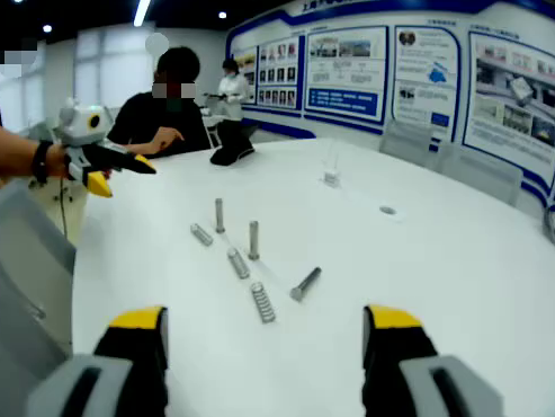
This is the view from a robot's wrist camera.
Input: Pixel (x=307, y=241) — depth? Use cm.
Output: 37.6 centimeters.
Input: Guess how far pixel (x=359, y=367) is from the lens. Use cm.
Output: 18.1 centimeters.
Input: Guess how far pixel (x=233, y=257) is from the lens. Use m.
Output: 0.317 meters.
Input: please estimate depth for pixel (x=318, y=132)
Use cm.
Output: 284.4 centimeters.
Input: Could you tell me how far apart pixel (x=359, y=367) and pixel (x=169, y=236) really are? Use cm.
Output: 33.2 centimeters.
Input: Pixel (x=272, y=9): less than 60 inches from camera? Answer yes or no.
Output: No.
